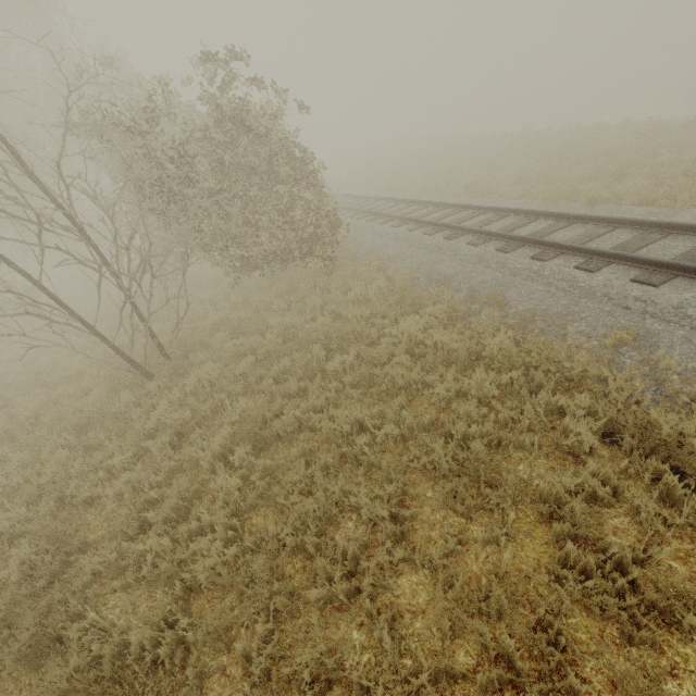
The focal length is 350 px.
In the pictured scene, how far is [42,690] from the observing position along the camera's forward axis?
9.85ft

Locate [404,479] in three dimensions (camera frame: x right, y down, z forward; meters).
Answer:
(0.67, 1.57, 4.18)

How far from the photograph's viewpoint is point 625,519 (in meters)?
3.49

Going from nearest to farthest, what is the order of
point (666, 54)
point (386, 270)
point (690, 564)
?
1. point (690, 564)
2. point (386, 270)
3. point (666, 54)

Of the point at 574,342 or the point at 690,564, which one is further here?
the point at 574,342

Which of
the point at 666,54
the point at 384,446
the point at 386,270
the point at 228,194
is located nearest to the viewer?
the point at 384,446

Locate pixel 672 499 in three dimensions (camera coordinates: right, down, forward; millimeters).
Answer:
(3216, 1503, 3447)

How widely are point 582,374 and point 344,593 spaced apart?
4.03m

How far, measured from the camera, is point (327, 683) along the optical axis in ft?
9.83

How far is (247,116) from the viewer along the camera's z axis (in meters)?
8.62

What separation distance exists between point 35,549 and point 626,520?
23.1 ft

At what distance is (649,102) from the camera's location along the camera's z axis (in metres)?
25.4

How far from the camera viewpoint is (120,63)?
712 inches

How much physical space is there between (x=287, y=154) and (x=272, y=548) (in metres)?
9.28

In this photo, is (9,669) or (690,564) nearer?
(690,564)

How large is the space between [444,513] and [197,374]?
5638 mm

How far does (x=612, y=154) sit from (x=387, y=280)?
411 inches

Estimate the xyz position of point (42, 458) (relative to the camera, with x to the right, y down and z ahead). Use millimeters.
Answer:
(-5482, 1984, 6254)

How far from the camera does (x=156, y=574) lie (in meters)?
4.05

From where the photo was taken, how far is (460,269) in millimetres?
8148

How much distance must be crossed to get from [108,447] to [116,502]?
2.29m

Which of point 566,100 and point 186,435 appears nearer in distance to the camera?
point 186,435

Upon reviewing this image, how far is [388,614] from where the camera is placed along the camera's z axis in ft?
11.0
